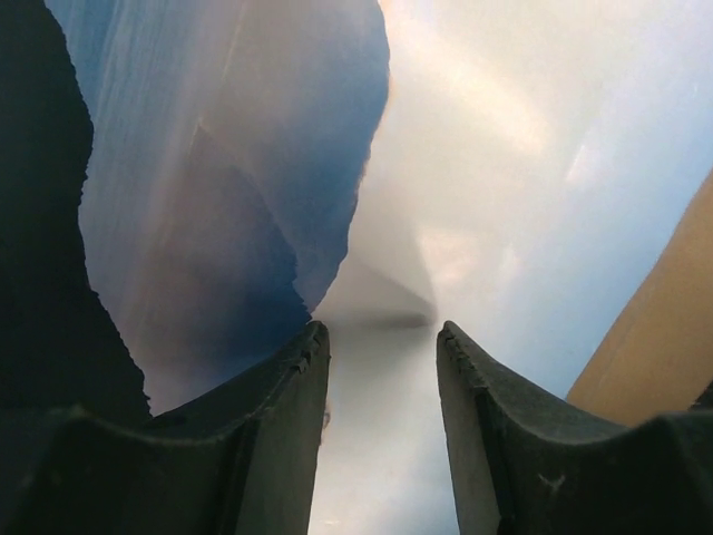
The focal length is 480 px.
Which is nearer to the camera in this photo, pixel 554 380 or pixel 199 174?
pixel 199 174

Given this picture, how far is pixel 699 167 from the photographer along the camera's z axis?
0.13 meters

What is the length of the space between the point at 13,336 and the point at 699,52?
0.20 m

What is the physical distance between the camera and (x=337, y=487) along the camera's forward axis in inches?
6.72

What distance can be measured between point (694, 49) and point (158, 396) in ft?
0.58

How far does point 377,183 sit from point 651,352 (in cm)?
11.2

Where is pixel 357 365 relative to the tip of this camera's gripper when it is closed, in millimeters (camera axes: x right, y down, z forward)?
(-8, 11, 1)

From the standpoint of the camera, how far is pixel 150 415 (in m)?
0.15

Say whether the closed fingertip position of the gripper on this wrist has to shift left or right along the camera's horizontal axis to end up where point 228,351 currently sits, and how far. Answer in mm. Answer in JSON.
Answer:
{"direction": "left", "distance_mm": 45}

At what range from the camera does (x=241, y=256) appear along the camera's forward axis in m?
0.13

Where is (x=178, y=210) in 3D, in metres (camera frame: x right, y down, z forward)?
(-0.045, -0.015, 0.127)

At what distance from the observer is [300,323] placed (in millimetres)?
142

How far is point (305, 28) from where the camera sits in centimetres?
11.2

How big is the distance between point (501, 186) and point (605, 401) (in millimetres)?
93

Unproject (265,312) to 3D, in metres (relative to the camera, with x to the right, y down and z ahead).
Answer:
(-0.026, 0.013, 0.139)

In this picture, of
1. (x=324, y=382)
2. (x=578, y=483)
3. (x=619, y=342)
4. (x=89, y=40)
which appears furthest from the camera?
(x=619, y=342)

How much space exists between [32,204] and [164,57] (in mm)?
51

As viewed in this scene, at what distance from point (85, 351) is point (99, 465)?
11.9cm

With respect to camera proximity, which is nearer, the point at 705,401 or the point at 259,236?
the point at 259,236

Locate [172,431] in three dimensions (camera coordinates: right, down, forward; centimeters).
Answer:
(-2.5, 2.2, 6.6)

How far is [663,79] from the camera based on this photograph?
12.1 centimetres

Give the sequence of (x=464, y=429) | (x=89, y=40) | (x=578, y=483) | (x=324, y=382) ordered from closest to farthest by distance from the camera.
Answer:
(x=578, y=483)
(x=464, y=429)
(x=89, y=40)
(x=324, y=382)

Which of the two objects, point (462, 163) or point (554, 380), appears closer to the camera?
point (462, 163)

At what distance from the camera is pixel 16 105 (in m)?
0.12

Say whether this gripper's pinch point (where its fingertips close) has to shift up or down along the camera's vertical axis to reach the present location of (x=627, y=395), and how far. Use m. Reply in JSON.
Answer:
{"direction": "down", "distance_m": 0.027}

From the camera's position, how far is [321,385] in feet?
0.42

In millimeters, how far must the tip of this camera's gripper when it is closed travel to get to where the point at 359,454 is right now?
48
